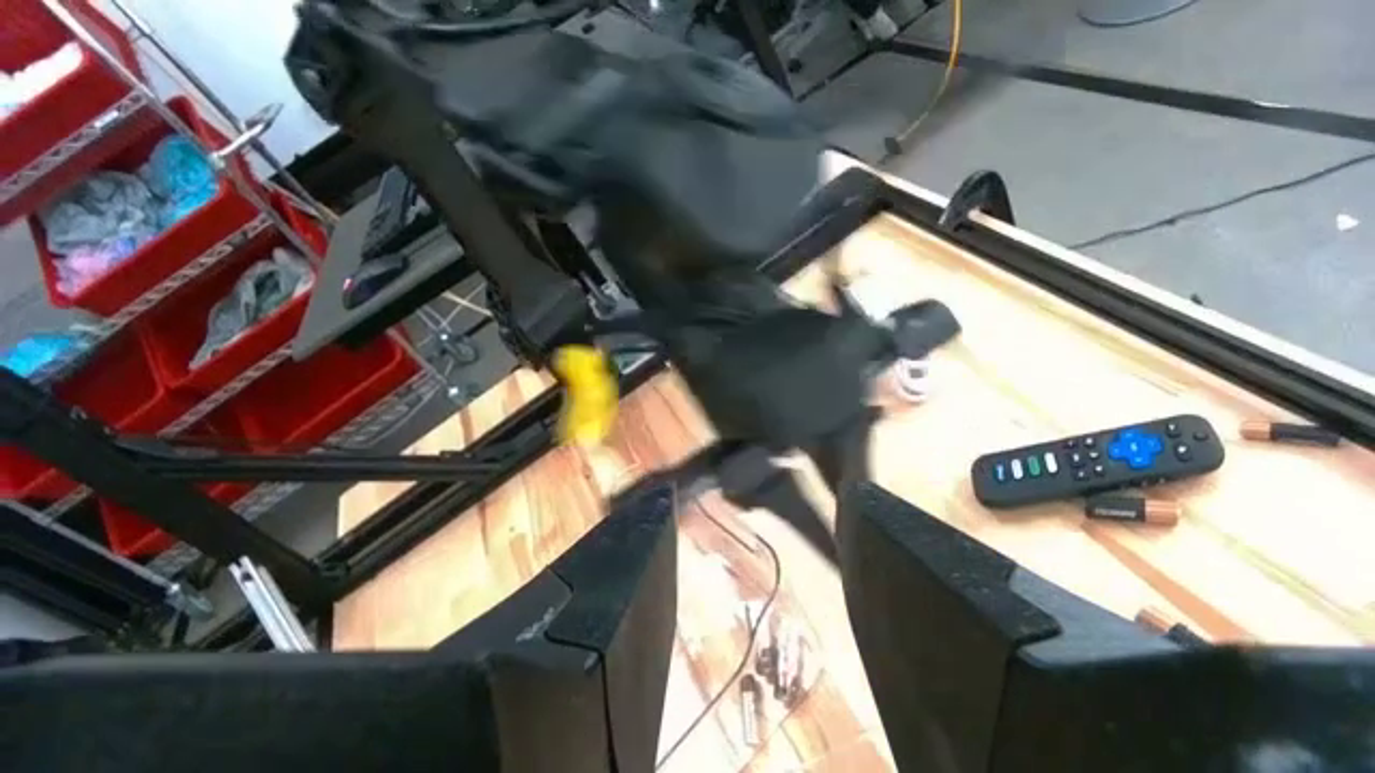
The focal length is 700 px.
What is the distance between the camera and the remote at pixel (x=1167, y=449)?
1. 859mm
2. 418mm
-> 2
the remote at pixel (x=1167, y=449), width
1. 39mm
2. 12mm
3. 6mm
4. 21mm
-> 1
